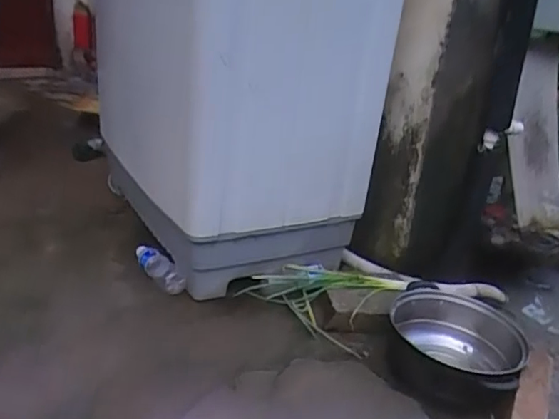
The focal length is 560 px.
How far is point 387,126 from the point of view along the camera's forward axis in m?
1.549

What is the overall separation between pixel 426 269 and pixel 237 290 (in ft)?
2.054

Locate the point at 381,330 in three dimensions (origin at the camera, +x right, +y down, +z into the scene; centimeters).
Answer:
(24.5, 29.1, 134.3)

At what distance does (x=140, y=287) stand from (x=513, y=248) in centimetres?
108.2

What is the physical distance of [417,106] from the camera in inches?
57.84

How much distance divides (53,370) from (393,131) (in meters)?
1.065

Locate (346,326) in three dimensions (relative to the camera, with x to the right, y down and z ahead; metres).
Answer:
(0.165, 0.288, 1.388)

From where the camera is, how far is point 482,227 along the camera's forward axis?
1637 mm

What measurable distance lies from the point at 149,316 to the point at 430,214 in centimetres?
80.3

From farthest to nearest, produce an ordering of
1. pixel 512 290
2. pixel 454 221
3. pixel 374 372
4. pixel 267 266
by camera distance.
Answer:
pixel 512 290
pixel 454 221
pixel 267 266
pixel 374 372

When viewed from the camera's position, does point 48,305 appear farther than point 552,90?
No

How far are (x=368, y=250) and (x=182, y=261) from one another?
1.825 feet

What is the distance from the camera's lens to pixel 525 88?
5.963ft

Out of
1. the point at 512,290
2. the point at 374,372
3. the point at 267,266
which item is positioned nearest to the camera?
the point at 374,372

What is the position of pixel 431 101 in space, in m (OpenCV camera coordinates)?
(0.387, -0.276, 1.432)

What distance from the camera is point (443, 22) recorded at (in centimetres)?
135.0

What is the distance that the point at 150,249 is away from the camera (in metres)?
1.545

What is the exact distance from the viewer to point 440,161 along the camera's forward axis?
4.889ft

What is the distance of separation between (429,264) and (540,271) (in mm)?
459

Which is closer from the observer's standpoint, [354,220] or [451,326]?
[451,326]

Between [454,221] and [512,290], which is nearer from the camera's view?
[454,221]

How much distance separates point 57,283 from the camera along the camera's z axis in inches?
61.44

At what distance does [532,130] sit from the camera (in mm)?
1834
